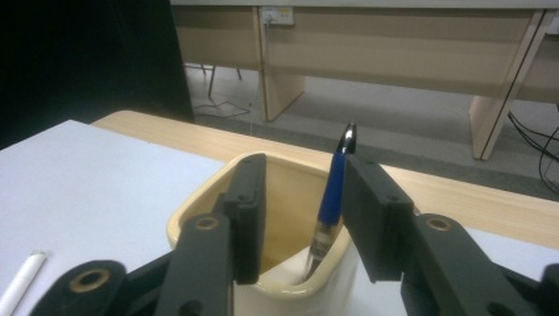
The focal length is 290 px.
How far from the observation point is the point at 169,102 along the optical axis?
1.283 meters

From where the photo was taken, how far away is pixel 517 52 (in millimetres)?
1129

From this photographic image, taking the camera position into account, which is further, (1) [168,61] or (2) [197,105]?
(2) [197,105]

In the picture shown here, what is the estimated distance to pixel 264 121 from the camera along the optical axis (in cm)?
189.8

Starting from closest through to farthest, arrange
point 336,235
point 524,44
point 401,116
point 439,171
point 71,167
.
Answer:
point 336,235 → point 71,167 → point 524,44 → point 439,171 → point 401,116

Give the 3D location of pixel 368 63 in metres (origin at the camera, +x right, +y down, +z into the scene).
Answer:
(0.453, -0.479, 1.450)

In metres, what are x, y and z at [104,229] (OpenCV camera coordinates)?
(-0.176, 0.072, 0.287)

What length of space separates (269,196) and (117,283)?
0.490 feet

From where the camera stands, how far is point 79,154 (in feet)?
1.334

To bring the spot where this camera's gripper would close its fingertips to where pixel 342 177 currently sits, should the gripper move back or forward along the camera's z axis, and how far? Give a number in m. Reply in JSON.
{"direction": "forward", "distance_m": 0.022}

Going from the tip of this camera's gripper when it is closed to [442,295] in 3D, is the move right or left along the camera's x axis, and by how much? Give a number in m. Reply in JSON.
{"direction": "right", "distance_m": 0.020}

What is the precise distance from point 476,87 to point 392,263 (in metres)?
1.525

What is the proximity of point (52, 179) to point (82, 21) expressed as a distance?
0.808 m

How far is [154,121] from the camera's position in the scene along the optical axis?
0.523 metres

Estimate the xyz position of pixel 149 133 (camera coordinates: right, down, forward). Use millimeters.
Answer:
(-220, -42, 486)

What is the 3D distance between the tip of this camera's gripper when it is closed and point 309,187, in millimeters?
68

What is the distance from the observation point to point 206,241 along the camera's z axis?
6.2cm

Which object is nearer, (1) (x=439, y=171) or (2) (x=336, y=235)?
(2) (x=336, y=235)

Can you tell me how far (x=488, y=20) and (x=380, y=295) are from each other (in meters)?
1.355

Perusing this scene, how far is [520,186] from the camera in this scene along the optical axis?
1293 mm

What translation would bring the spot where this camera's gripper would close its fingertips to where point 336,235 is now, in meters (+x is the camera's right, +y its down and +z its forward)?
(0.023, 0.035, 0.044)

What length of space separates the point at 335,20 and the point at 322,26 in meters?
0.073

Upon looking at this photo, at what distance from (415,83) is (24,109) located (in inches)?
60.06

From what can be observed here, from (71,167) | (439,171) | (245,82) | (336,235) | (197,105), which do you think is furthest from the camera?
(245,82)

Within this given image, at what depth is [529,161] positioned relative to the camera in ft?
4.690

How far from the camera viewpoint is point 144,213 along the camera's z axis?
0.993 ft

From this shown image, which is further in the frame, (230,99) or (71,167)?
(230,99)
